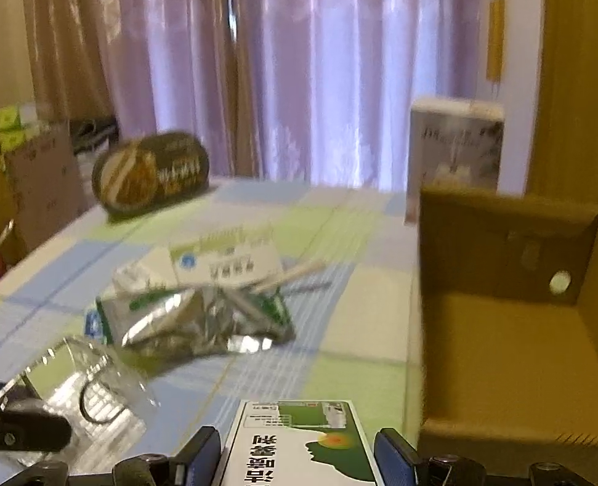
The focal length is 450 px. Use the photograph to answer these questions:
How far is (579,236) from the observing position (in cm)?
44.1

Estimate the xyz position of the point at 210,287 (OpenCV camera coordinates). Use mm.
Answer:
(-85, 42, 438)

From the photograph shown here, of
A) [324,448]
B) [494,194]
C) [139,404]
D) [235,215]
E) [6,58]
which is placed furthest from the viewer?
[6,58]

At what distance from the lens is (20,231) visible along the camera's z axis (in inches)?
47.03

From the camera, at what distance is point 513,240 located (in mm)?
463

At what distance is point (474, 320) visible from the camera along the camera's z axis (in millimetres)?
465

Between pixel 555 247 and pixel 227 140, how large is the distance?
4.660 ft

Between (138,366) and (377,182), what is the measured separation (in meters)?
1.387

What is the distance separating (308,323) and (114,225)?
1.376 ft

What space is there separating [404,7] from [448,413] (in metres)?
1.407

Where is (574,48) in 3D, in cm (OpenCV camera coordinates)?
(44.7, -34.5, 61.8)

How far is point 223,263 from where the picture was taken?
0.517m

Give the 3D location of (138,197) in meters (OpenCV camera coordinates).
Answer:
(-0.268, -0.083, 0.742)

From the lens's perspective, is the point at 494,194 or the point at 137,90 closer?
the point at 494,194

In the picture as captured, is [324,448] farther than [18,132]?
No

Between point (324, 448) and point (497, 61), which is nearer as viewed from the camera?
point (324, 448)

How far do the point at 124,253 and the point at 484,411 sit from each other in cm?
52.1

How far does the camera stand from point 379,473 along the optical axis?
102 mm

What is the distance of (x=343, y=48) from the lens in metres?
1.506

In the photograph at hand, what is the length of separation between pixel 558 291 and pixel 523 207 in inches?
4.69

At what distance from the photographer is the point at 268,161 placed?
67.63 inches

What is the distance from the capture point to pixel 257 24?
4.887ft

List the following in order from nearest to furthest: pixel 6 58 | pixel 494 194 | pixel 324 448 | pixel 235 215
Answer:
pixel 324 448 → pixel 494 194 → pixel 235 215 → pixel 6 58
